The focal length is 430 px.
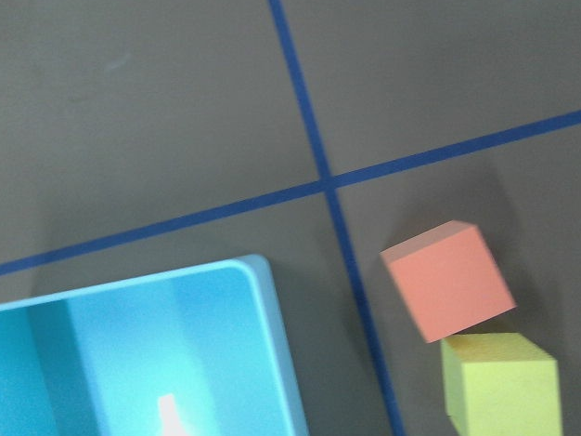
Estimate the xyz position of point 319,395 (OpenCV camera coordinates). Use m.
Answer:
(0.025, 0.150, 0.363)

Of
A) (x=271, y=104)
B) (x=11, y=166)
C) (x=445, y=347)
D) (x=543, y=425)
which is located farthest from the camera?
(x=11, y=166)

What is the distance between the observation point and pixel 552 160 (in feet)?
1.095

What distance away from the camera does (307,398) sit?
36.3 centimetres

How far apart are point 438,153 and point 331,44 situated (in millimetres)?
122

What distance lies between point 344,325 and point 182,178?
0.184 metres

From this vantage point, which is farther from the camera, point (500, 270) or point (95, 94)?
point (95, 94)

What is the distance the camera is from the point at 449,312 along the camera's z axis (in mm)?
287

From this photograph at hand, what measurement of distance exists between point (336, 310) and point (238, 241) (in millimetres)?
101

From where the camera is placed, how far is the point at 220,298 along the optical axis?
1.199ft

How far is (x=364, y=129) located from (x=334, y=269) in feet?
0.380

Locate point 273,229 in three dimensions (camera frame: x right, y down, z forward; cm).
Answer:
(-1.4, 0.9, 35.9)

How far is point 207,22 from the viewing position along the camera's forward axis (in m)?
0.353

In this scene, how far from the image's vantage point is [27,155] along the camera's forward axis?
1.235ft

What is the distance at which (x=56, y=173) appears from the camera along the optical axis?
375mm

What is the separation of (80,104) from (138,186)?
0.086 meters

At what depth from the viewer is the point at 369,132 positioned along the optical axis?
34.6 cm

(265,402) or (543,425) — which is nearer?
(543,425)

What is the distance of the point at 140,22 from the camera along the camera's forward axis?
358 millimetres

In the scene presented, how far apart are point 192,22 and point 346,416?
0.351m

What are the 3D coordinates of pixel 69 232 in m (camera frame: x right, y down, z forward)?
(-0.194, 0.013, 0.377)

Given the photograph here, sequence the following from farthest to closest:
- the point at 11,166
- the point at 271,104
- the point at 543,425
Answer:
the point at 11,166
the point at 271,104
the point at 543,425

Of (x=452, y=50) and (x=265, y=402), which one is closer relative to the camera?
(x=452, y=50)
